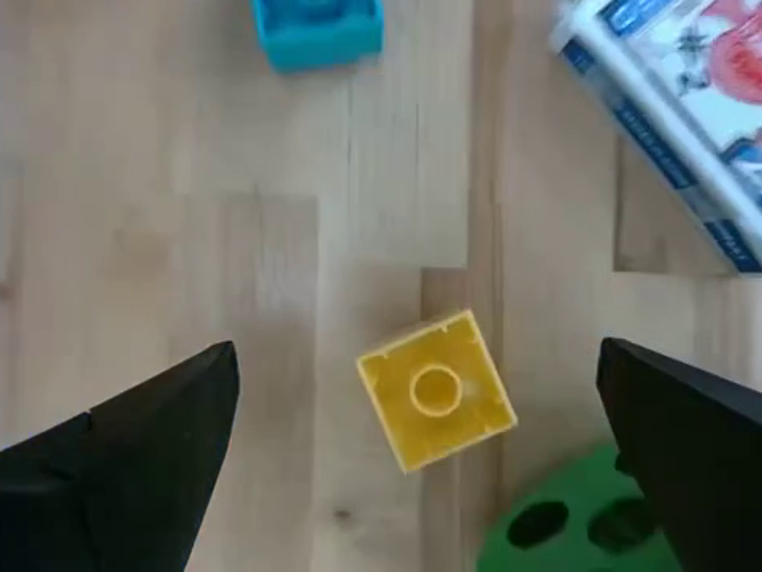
If I tell a helper to swap the green die at (575, 517) with the yellow block at (435, 391), in which direction would they carry the yellow block at (435, 391) across the image, left or right?

Right.

On which side of the green die at (575, 517), right or left as the camera sees it, should a brace go so it doesn't tip when the gripper pushes it sideways?

Right.

